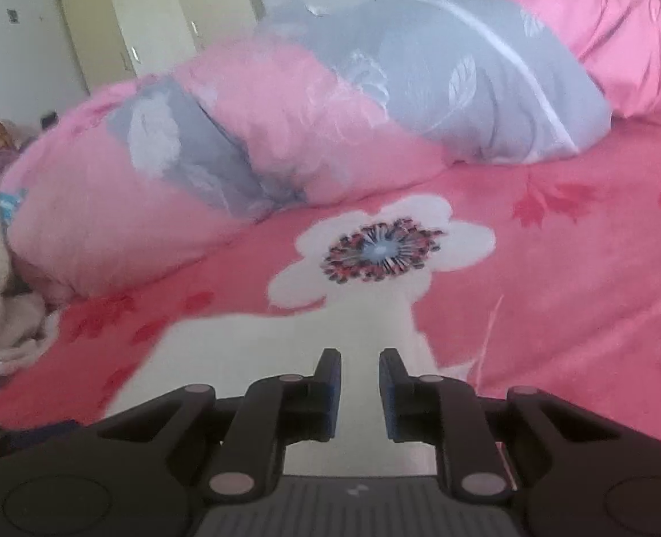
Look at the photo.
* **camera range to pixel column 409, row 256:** 0.429 meters
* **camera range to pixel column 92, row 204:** 0.543 meters
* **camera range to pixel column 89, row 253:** 0.552 meters
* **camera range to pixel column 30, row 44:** 1.669 meters
